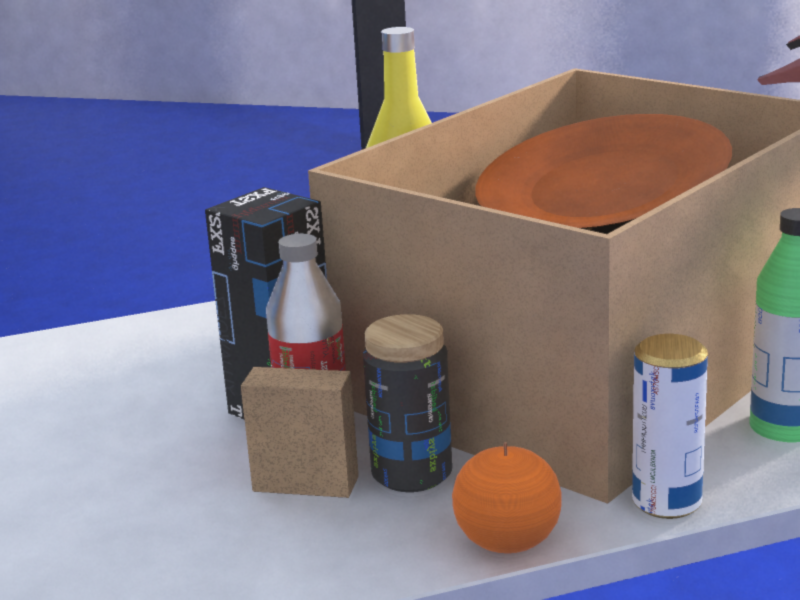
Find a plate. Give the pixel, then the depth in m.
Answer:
(604, 169), 1.294 m

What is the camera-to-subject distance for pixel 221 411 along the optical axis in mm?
1253

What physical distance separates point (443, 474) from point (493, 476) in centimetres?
12.3

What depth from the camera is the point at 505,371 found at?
1.10 metres

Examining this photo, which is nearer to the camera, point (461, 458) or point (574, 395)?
point (574, 395)

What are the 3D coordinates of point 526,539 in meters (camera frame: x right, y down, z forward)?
(0.090, 0.171, 0.991)

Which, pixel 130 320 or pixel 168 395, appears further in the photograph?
pixel 130 320

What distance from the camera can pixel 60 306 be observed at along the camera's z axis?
3.28m

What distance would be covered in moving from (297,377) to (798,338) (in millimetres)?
401

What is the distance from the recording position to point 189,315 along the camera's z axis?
4.786 feet

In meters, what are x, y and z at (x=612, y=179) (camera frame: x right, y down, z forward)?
(0.195, -0.111, 1.271)

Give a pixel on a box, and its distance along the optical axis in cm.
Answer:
(300, 431), 108.8 cm

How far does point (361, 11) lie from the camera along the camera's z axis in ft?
13.22

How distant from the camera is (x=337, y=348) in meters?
1.13

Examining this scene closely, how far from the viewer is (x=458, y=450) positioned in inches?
45.87

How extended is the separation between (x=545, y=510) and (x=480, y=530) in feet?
0.16

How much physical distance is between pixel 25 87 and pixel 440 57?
5.354ft

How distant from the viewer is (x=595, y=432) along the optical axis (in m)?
1.06
